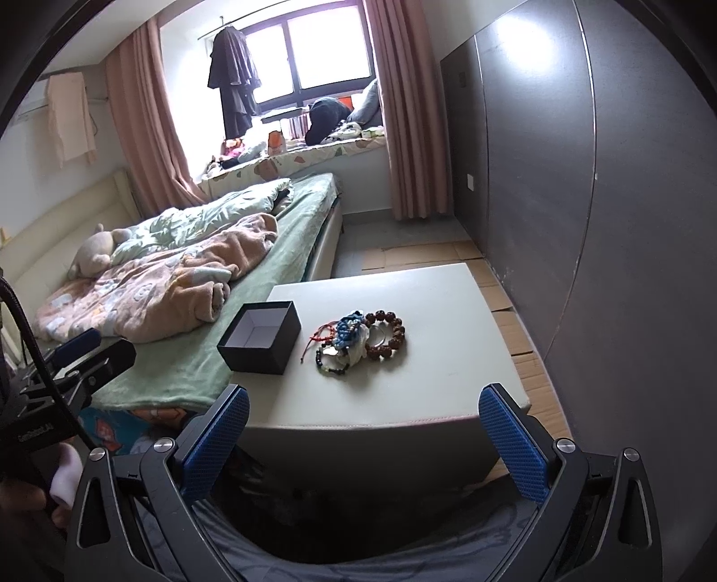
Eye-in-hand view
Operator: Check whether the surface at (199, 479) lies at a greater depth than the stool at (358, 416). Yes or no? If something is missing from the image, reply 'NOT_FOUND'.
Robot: No.
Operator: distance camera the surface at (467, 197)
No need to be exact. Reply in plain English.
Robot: The range from the camera to the surface at (467, 197) is 152 centimetres.
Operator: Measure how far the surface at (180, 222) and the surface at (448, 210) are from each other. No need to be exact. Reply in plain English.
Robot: Straight-line distance, the surface at (180, 222) to the surface at (448, 210): 177 centimetres.
